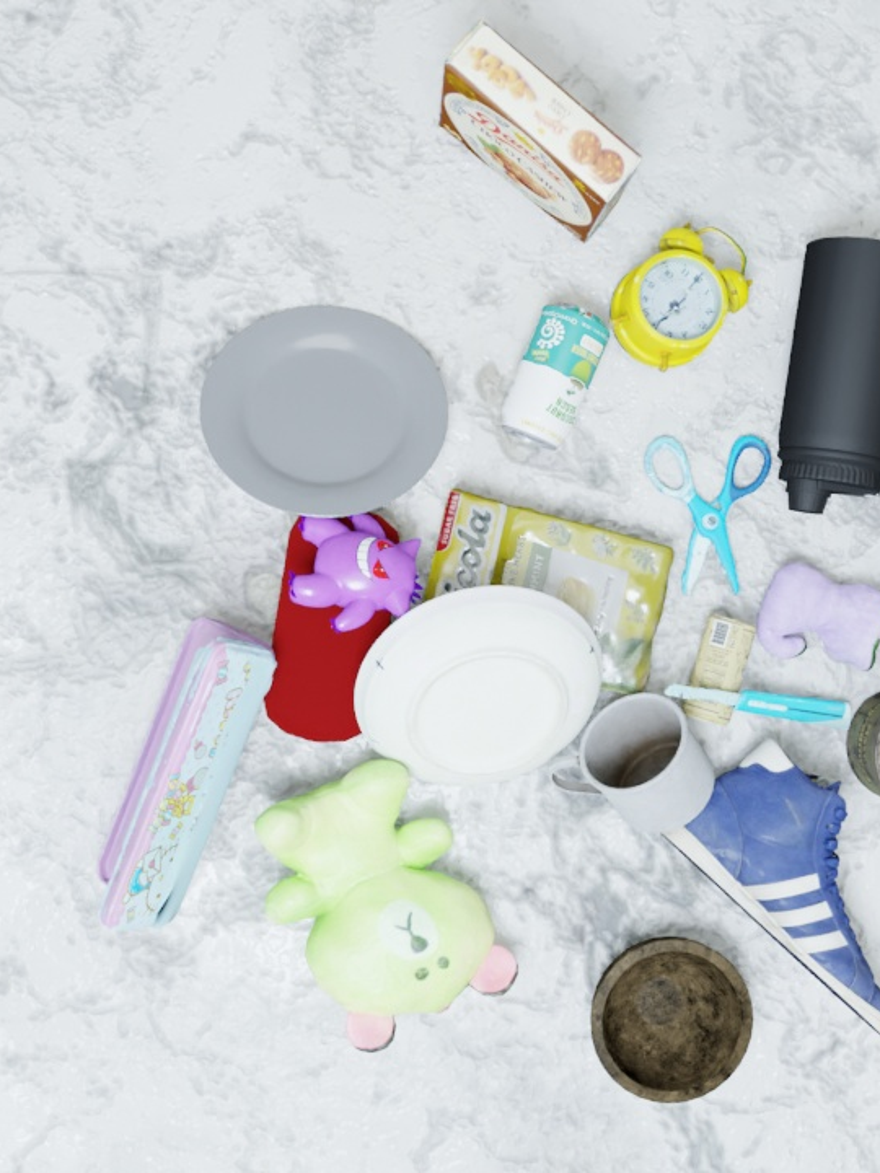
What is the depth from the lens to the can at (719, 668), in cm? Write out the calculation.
Opposite edges: (734, 617), (703, 722)
Actual span parallel to the image plane ≈ 8.3 cm
Apparent span = √((734 − 703)² + (722 − 617)²) = 109 px
Focal length ≈ 1500 px
Depth = focal length × actual span ÷ apparent span = 1500 × 8.3 ÷ 109 = 114.2 cm
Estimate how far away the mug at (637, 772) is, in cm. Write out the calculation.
Opposite edges: (586, 725), (711, 797)
Actual span parallel to the image plane ≈ 10.6 cm
Apparent span = √((711 − 586)² + (797 − 725)²) = 144 px
Depth = focal length × actual span ÷ apparent span = 1500 × 10.6 ÷ 144 = 110.4 cm
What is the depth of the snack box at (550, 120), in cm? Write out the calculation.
Opposite edges: (445, 62), (614, 204)
Actual span parallel to the image plane ≈ 15.8 cm
Apparent span = √((614 − 445)² + (204 − 62)²) = 221 px
Depth = focal length × actual span ÷ apparent span = 1500 × 15.8 ÷ 221 = 107.2 cm
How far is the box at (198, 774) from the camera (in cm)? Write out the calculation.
Opposite edges: (241, 632), (123, 927)
Actual span parallel to the image plane ≈ 22.3 cm
Apparent span = √((241 − 123)² + (927 − 632)²) = 318 px
Depth = focal length × actual span ÷ apparent span = 1500 × 22.3 ÷ 318 = 105.2 cm
